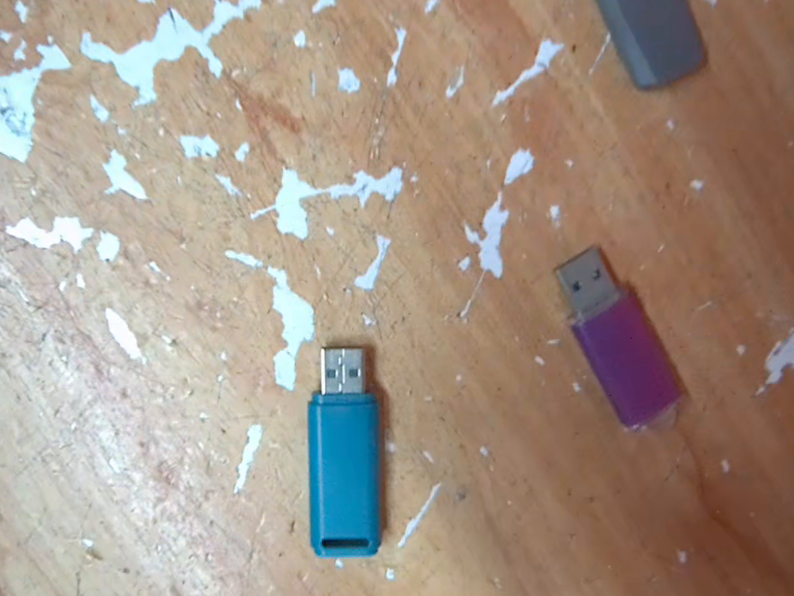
Straight-line distance, the matching teal-blue plastic usb drive at <343, 469> to the purple plastic usb drive at <625, 352>: 0.08 metres.
The span of the matching teal-blue plastic usb drive at <343, 469> from edge to edge is 0.02 metres.
From the viewpoint of this photo, the grey plastic usb drive at <638, 1> is 0.17 metres away.
